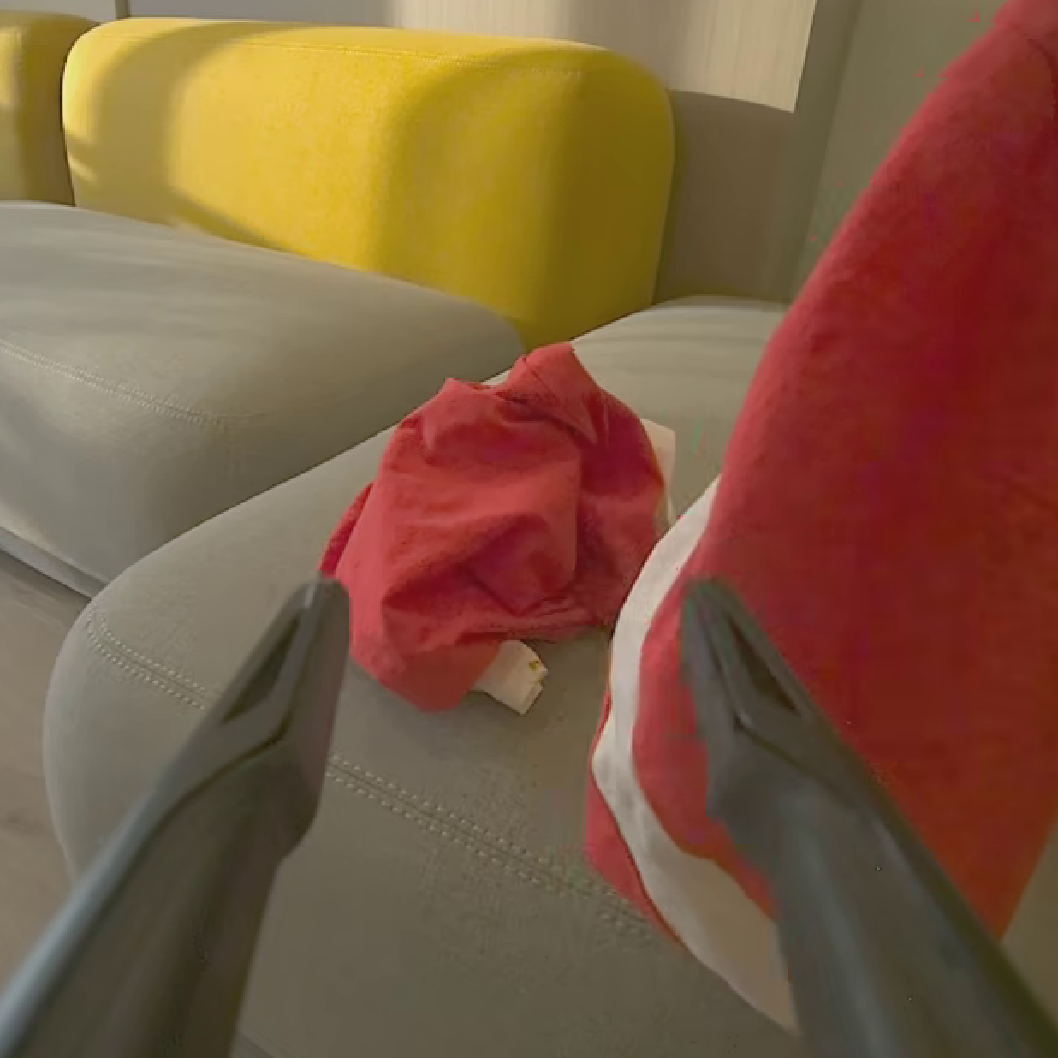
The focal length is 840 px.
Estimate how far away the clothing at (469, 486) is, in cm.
42.3
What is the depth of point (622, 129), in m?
1.116
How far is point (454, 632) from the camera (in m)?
0.375
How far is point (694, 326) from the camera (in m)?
0.990
